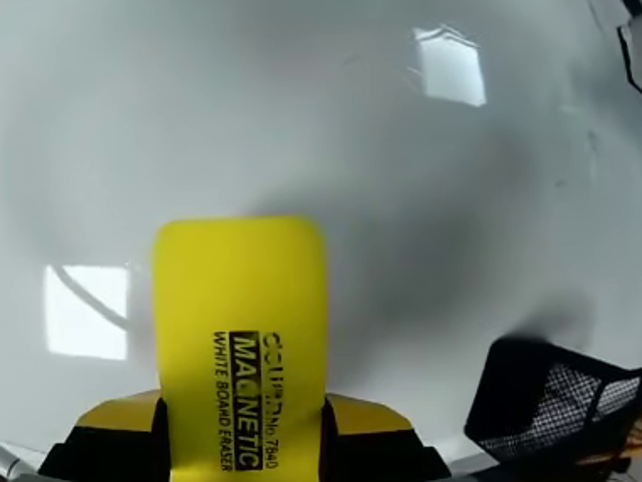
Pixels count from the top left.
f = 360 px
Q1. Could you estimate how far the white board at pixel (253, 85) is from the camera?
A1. Roughly 17.9 centimeters.

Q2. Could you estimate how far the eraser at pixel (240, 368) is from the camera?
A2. Roughly 8.9 centimeters.

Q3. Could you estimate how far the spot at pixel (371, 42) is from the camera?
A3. Roughly 19.7 centimeters.

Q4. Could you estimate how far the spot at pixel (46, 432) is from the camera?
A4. Roughly 14.6 centimeters.

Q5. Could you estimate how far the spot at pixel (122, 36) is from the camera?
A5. Roughly 16.1 centimeters.

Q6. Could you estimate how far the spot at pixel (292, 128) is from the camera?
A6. Roughly 18.4 centimeters.

